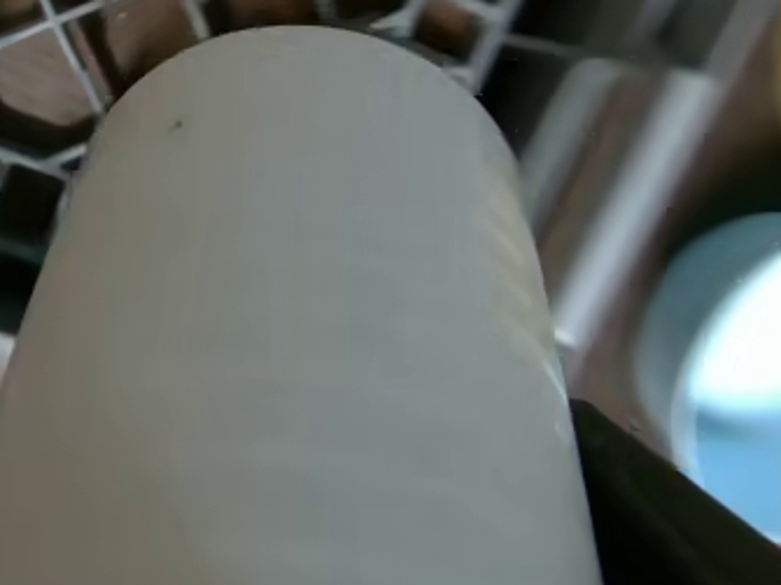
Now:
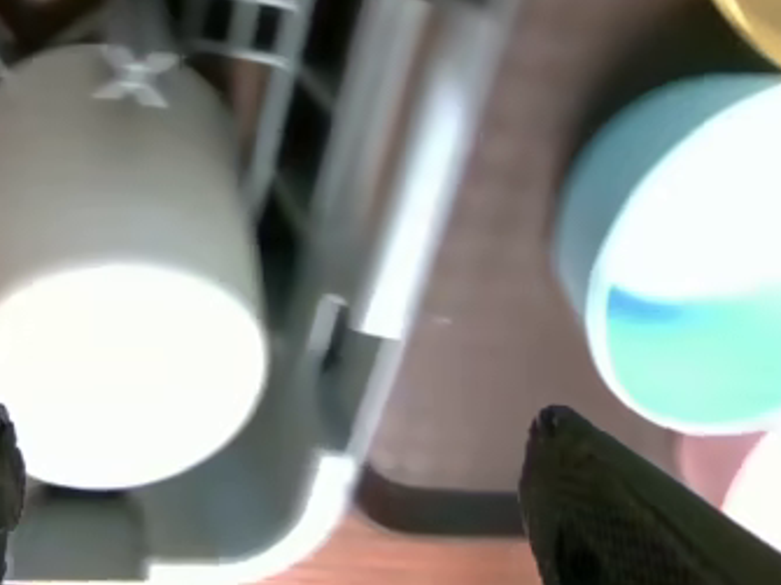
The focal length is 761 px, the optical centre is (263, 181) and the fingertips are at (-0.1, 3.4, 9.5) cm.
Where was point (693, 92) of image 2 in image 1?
[775, 222]
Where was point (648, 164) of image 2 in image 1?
[729, 285]
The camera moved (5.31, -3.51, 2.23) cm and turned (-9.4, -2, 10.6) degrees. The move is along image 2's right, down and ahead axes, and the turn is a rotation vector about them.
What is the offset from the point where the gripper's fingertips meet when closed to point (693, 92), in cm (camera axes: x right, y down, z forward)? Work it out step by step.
In image 1: (775, 222)
Lens distortion: small
Corrected for the turn = (775, 222) rotated by (9.4, 2, -10.6) degrees = (810, -5)
Shift in x = 810 − 693 = 117 px
Pixels from centre = 810 − 263 = 547 px
Depth = (focal length × move right − pixels from centre × move ahead) ÷ shift = (761 × 5.31 − 547 × 2.23) ÷ 117 = (4040.91 − 1219.81) ÷ 117 = 2821.1 ÷ 117 = 24.1 cm
Right of the camera ≈ 13.8 cm
Down from the camera ≈ -2.9 cm
From the fingertips = (right, down, depth) − fingertips = (13.8, -2.9, 24.1) − (-0.1, 3.4, 9.5) = (13.9, -6.3, 14.6) cm
If I closed now, would that point be between the fingertips? no
